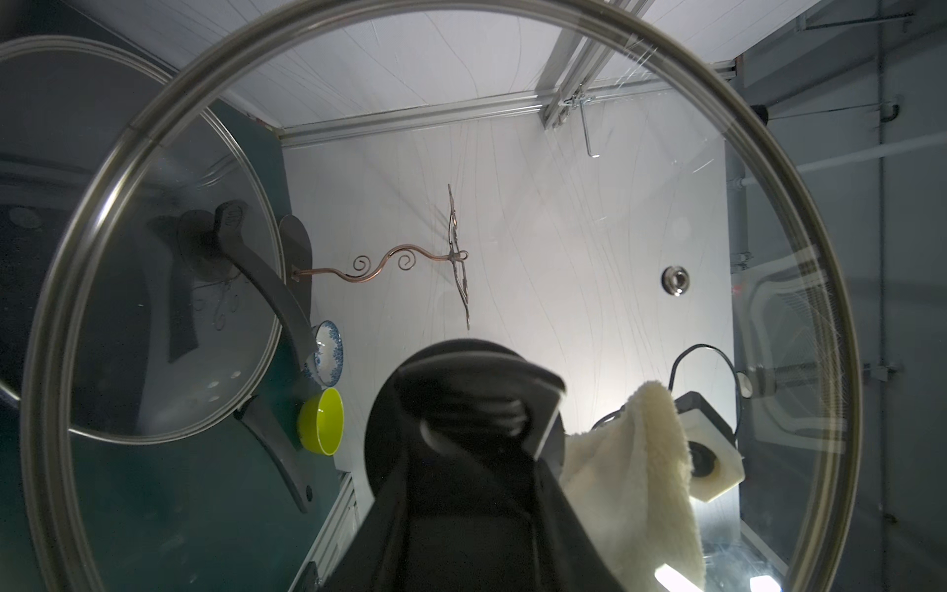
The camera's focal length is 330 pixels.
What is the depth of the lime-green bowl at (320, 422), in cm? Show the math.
True size ≈ 9.2 cm
Edges: (297, 421), (344, 421)
Apparent size = 344 - 297 = 47 px
Distance from the camera = focal length * true size / apparent size = 330 * 9.2 / 47 = 64.6 cm
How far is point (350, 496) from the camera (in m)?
0.765
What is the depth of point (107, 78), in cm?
24.7
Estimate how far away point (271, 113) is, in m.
0.582
